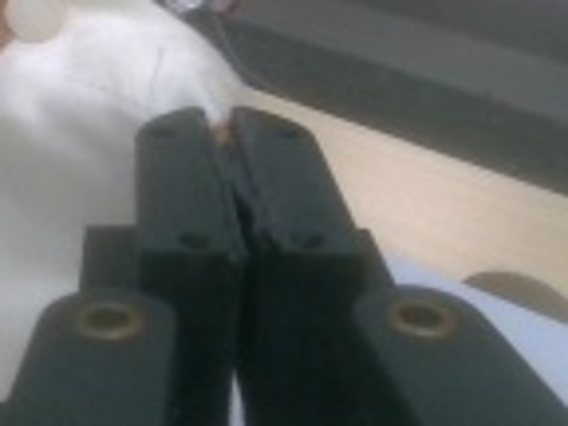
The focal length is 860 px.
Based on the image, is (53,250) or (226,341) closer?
(226,341)

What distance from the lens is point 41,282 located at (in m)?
0.141

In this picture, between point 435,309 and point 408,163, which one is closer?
point 435,309

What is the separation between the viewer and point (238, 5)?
71.04 inches

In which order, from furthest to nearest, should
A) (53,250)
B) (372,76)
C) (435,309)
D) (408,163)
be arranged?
(372,76), (408,163), (53,250), (435,309)

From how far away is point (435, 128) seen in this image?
1.568 meters

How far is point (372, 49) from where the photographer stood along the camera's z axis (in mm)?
1738

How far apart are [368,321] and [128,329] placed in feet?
0.063

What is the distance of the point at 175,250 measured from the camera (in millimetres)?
78

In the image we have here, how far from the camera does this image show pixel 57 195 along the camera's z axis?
0.135 m

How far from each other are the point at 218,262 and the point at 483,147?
1.505 m

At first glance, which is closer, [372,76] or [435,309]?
[435,309]

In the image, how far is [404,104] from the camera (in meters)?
1.611

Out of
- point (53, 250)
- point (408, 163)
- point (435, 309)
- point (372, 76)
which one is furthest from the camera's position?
point (372, 76)

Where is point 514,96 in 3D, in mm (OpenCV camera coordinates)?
(420, -220, 1667)

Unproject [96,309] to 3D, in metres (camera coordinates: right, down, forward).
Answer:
(-0.016, 0.008, 0.071)

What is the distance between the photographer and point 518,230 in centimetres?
39.3

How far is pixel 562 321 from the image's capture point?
0.357m

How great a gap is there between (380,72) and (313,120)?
1.274m

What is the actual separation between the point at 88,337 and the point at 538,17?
1973mm

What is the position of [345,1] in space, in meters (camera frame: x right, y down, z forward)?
(0.129, -0.459, 1.873)
